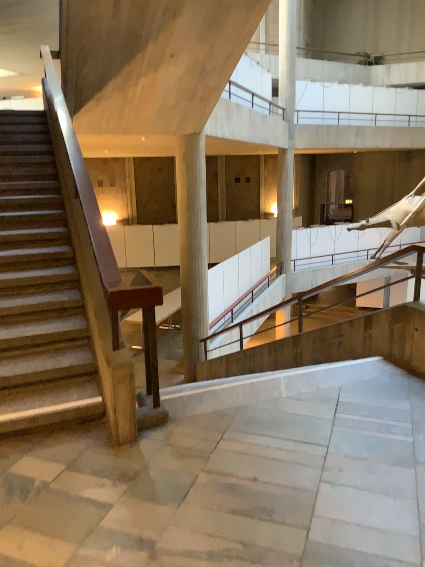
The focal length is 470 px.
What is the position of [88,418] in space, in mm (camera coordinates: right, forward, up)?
(-793, 3035, -911)

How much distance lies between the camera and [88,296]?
328 centimetres

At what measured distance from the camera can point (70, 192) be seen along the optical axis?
144 inches

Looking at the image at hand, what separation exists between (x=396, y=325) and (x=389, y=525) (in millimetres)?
1953

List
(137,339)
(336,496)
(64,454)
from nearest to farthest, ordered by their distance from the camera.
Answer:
(336,496), (64,454), (137,339)

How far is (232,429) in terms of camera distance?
2.89m

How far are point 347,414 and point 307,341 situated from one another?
189cm

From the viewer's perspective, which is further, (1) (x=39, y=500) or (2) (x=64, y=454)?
(2) (x=64, y=454)

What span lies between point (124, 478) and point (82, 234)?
1740mm

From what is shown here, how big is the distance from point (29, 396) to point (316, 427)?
1.87 m

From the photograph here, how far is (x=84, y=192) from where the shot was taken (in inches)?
144

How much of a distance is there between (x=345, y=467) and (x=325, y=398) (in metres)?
0.79

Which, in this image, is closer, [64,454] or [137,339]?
[64,454]

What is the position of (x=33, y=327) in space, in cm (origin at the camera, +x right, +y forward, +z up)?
(-137, 362, -39)

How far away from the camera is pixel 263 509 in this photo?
219cm

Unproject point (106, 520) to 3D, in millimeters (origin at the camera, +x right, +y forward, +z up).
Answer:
(-483, 2160, -1115)

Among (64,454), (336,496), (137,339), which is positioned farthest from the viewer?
(137,339)

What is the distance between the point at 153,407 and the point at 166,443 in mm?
274

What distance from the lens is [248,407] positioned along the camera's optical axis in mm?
3152

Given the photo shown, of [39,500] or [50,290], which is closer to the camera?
[39,500]

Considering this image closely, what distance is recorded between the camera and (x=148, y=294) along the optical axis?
8.75 feet

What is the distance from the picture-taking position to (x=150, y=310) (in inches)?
108

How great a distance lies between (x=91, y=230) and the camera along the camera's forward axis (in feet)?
11.2
